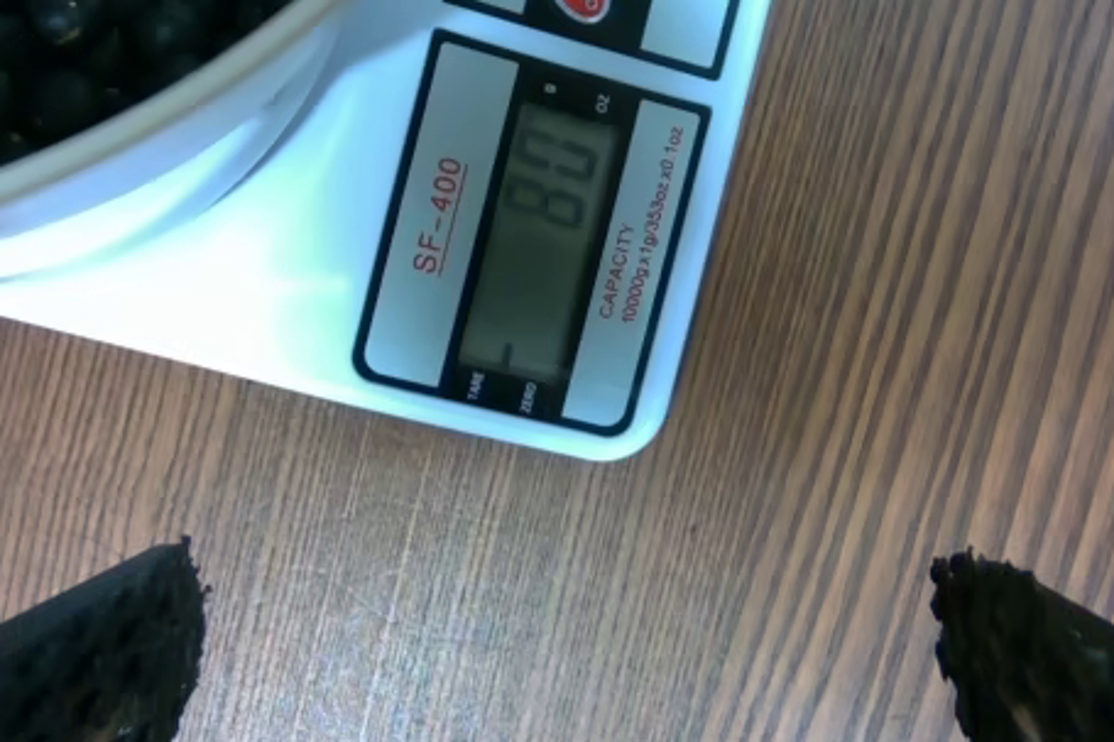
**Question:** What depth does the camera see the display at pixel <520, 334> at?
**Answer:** I'd estimate 15.5 cm.

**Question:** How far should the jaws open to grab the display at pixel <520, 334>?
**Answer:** About 2.1 cm, judging by the image.

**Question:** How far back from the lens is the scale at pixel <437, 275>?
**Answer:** Estimated at 15.2 cm.

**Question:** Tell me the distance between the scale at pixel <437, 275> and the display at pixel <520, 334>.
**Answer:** It comes to 1.9 cm.

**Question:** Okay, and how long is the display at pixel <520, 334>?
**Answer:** I'd put the display at pixel <520, 334> at 5.1 cm.

